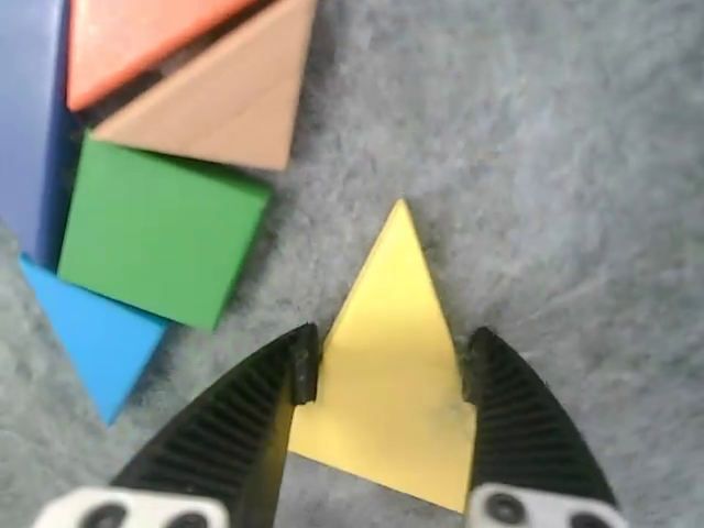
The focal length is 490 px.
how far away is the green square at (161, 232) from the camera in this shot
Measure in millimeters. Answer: 104
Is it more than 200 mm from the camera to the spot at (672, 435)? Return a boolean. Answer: false
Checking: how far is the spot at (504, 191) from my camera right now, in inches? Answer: 4.1
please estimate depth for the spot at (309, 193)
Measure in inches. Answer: 4.2
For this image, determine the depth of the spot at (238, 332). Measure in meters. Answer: 0.123
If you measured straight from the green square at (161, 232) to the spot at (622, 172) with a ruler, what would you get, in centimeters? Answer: 9.5
